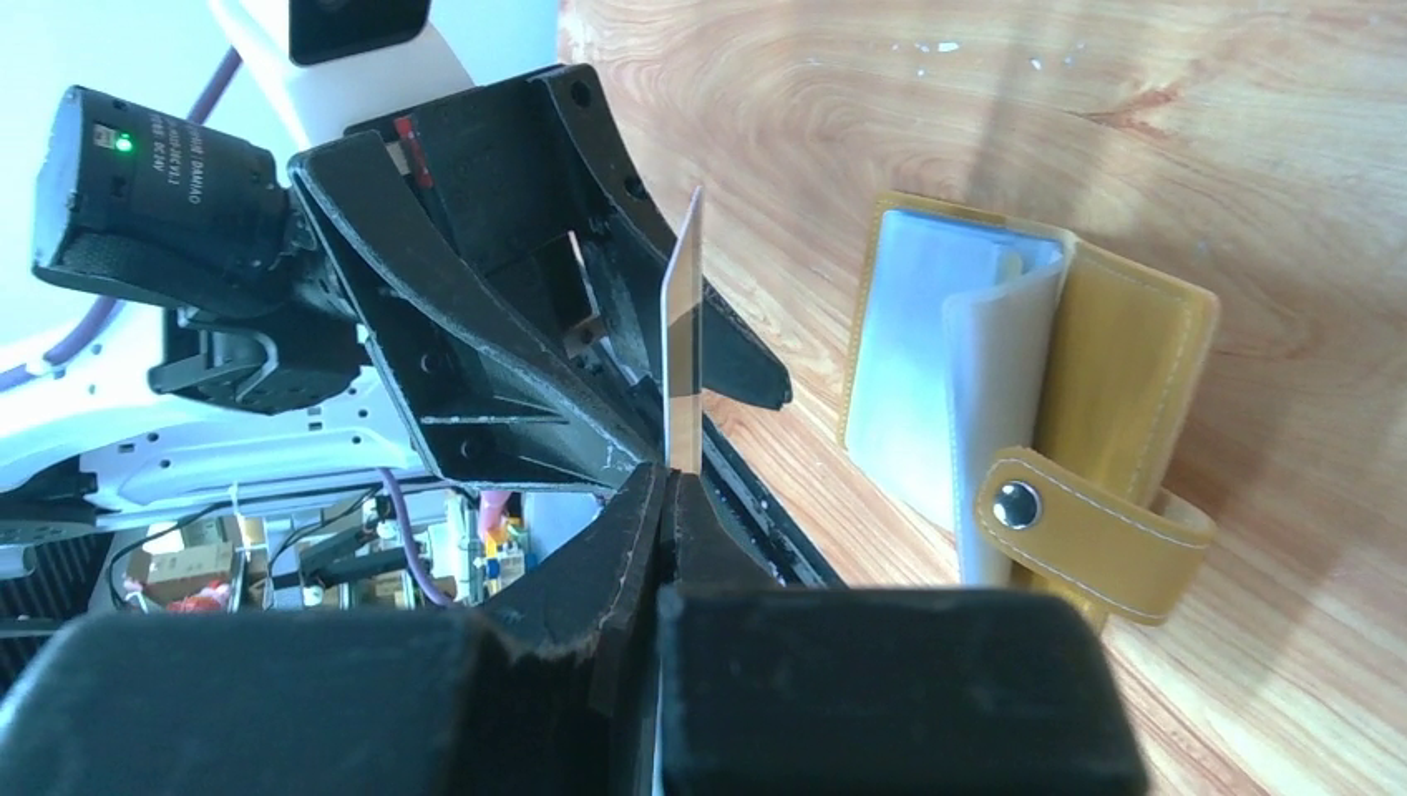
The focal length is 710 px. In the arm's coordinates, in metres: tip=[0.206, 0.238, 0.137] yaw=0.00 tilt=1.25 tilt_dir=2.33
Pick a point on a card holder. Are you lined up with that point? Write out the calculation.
Card holder: pixel (1027, 344)
Going straight down, the gripper lands at: (967, 444)
Gap right in the image ≈ 0.007 m
Gap up in the image ≈ 0.026 m
Image right, in the arm's axes = (cos(yaw), sin(yaw)) = (cos(0.00), sin(0.00)) = (1.000, 0.000)
Image up, in the arm's axes = (-sin(yaw), cos(yaw)) = (0.000, 1.000)
Move = gap right × image right + gap up × image up = 0.007 × (1.000, 0.000) + 0.026 × (0.000, 1.000) = (0.007, 0.026) m
New position = tip + move = (0.206, 0.238) + (0.007, 0.026) = (0.213, 0.264) m
Distance to move = √(0.007² + 0.026²) = 0.027 m
Lined up (within 0.02 m)? 0.027 ≥ 0.02, so no
